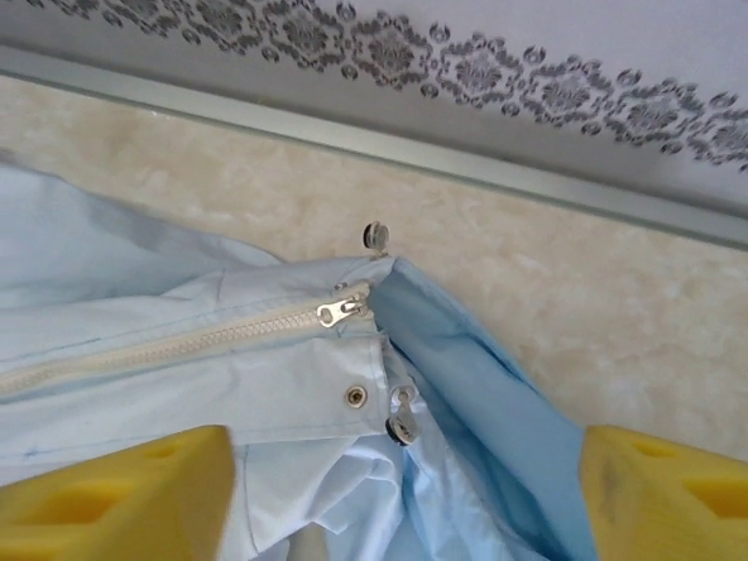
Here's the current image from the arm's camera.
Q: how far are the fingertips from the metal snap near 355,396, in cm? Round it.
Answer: About 15 centimeters straight-line.
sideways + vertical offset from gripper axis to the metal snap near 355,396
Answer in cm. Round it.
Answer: To center the metal snap near 355,396 on the tool axis, the gripper moves 2 centimeters to the left and 9 centimeters down.
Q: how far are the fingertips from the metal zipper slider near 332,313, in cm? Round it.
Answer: About 16 centimeters straight-line.
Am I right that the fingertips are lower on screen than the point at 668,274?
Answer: Yes.
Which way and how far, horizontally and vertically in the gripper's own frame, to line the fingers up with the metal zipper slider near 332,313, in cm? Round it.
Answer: It's 4 centimeters to the left and 6 centimeters down.
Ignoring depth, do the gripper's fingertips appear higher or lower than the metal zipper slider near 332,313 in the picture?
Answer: The gripper's fingertips are lower in the picture.
